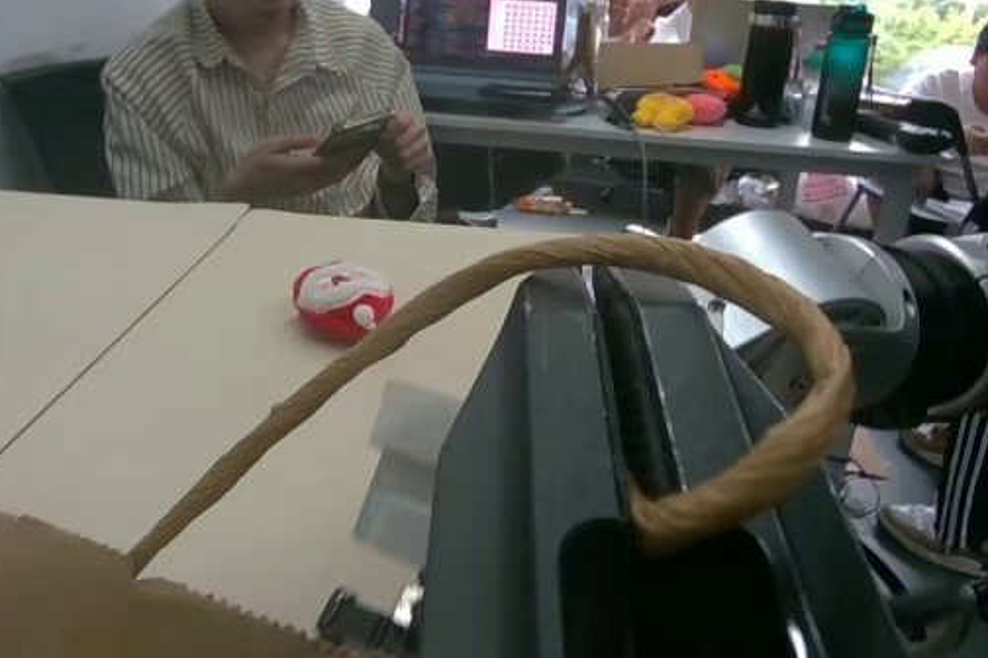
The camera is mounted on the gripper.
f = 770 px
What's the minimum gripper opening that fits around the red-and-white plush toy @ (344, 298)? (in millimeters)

68

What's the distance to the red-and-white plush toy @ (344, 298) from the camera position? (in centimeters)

53.1

